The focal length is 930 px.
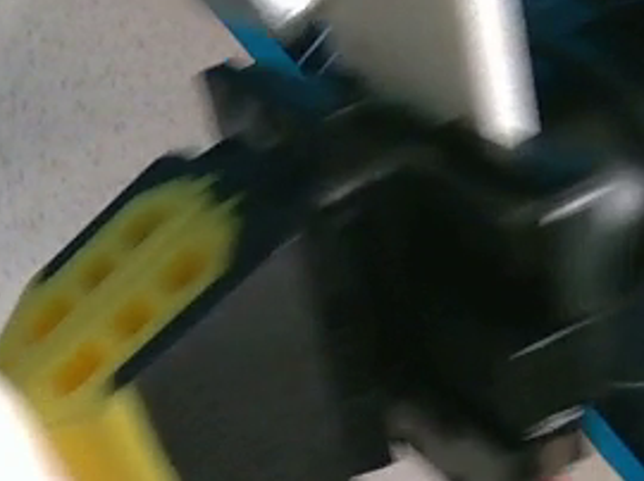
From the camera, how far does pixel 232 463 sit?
153 mm

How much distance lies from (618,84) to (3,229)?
1.139ft

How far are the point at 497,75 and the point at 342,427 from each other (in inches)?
2.55

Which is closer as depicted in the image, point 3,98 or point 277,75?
point 277,75

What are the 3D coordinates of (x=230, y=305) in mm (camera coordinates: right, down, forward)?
(-14, 10, 142)

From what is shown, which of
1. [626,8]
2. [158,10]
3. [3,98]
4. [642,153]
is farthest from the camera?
[158,10]

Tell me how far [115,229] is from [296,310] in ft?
0.15

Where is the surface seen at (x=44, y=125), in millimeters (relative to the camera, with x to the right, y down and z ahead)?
(-155, -63, 526)

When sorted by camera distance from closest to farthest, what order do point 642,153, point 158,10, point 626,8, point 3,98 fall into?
point 642,153 < point 626,8 < point 3,98 < point 158,10

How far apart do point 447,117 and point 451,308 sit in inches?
1.31

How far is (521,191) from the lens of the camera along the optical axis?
0.462ft

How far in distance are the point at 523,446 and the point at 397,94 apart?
0.217 ft

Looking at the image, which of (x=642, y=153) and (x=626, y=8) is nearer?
(x=642, y=153)

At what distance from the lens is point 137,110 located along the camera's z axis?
591 mm

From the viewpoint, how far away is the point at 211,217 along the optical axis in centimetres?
15.9

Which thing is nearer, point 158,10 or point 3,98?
point 3,98

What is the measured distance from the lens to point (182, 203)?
167 mm

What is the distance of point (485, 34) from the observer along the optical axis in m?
0.15

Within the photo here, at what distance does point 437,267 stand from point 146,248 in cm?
5.1

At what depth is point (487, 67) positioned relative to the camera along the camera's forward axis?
0.15 meters

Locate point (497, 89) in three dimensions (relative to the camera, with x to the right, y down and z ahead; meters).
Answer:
(0.028, -0.024, 0.154)

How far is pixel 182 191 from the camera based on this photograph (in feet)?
0.56

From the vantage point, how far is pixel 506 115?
15.6 cm
